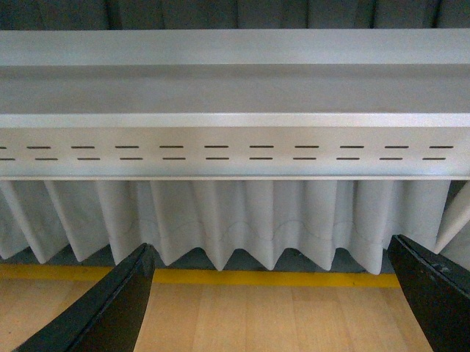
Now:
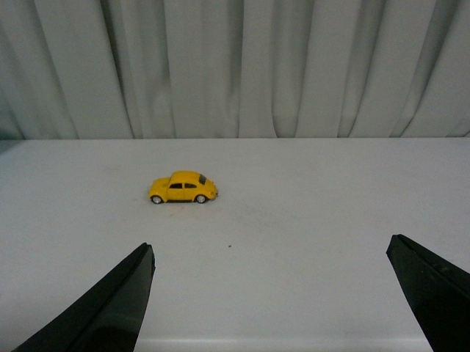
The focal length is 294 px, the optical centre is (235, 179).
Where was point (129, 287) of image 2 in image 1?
on the gripper
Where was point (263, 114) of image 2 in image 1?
hidden
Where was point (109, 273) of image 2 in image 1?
on the gripper
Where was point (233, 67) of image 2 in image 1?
hidden
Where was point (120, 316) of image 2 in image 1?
on the gripper
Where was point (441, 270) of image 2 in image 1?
on the gripper
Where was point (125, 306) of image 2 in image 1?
on the gripper
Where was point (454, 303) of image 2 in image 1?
on the gripper
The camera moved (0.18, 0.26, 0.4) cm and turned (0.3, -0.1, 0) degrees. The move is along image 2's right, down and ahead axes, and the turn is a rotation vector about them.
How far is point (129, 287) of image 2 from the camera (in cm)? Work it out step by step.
Match in image 1: it moves with the camera, so can't triangulate
Depth by eye ≈ 8.2 cm
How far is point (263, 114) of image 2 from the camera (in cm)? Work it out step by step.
Match in image 1: hidden, so can't triangulate
Depth by eye ≈ 65.7 cm
